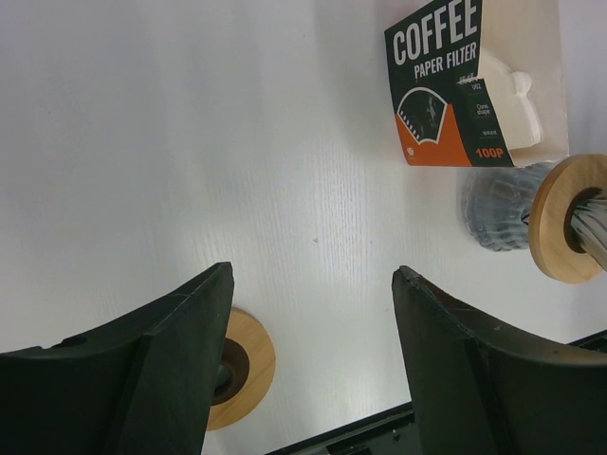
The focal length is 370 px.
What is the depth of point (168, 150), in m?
0.300
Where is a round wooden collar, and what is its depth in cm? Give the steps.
Location: (582, 172)
Edges: (563, 280), (570, 157)
Size in pixels = sqrt((570 - 563)^2 + (280 - 157)^2) = 123 px
True size ≈ 11.0 cm
Depth = focal length * true size / size in pixels = 370 * 11.0 / 123 = 33.1 cm
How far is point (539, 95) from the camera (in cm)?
27.9
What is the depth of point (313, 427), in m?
0.400
